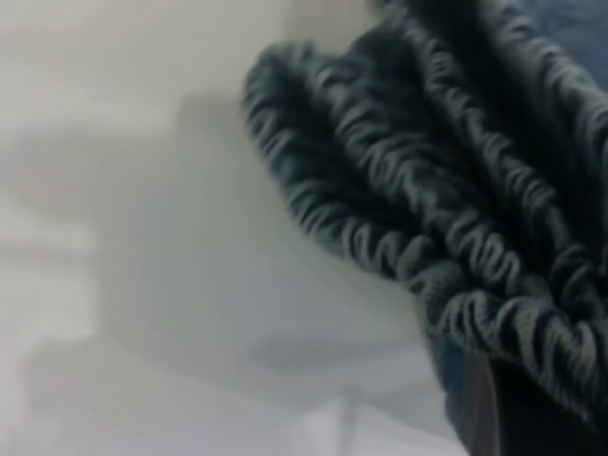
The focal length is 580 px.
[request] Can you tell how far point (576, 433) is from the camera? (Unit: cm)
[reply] 8.9
